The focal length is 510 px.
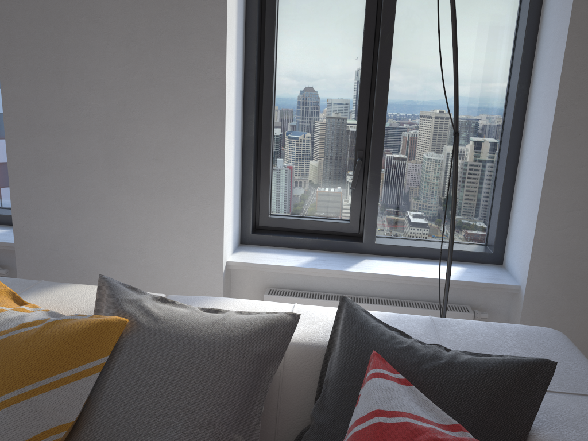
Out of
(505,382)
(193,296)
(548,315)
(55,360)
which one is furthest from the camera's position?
(548,315)

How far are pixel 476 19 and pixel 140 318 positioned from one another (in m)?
2.02

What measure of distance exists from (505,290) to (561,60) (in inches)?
38.0

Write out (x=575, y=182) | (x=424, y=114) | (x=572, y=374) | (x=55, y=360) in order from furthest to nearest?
(x=424, y=114), (x=575, y=182), (x=572, y=374), (x=55, y=360)

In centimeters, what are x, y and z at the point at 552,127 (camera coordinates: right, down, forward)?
(100, -36, 198)

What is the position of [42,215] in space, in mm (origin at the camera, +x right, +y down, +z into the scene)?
(-1149, -22, 2330)

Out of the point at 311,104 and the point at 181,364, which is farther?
the point at 311,104

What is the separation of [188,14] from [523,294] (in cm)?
181

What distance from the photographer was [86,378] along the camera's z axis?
1172 millimetres

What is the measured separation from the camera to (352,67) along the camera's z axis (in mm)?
2463

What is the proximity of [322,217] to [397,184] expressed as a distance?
41 cm

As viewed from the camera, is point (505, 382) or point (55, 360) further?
point (55, 360)

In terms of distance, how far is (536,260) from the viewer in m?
2.11

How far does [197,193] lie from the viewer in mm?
2217

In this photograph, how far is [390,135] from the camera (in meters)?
2.52

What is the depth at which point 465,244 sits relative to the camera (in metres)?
2.58

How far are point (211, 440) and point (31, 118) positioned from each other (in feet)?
5.71

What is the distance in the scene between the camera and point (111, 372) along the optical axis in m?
1.18

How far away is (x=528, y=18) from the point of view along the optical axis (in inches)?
87.0

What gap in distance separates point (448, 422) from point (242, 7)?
6.38 ft

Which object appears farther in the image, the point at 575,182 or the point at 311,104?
the point at 311,104

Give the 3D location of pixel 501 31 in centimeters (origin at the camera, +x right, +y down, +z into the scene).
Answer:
(96, -87, 235)

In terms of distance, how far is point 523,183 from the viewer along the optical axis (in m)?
2.26
